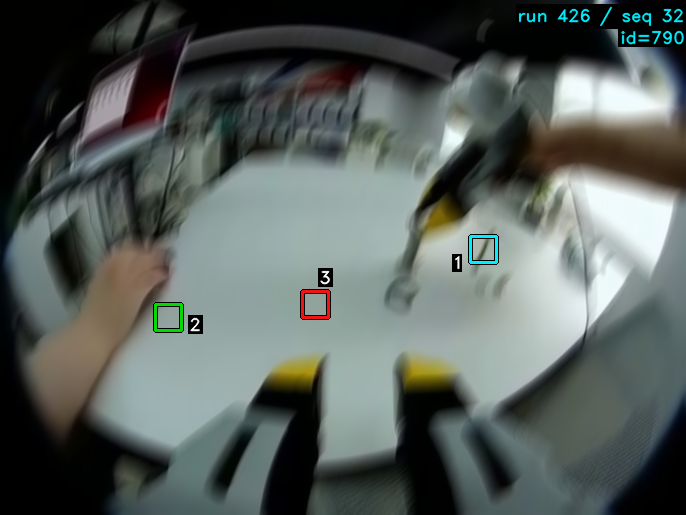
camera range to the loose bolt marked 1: 33 cm
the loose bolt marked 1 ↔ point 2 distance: 44 cm
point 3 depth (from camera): 23 cm
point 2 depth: 17 cm
